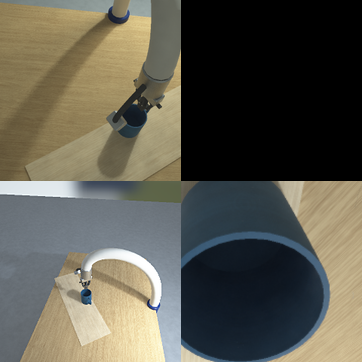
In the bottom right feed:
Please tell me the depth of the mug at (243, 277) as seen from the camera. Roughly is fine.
around 23 centimetres
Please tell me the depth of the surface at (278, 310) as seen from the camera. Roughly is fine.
around 19 centimetres
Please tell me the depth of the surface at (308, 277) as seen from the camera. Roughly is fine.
around 18 centimetres
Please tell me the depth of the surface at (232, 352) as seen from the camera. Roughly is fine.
around 17 centimetres
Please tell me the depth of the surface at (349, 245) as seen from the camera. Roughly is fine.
around 25 centimetres
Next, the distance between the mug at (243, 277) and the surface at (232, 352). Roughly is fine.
around 7 centimetres
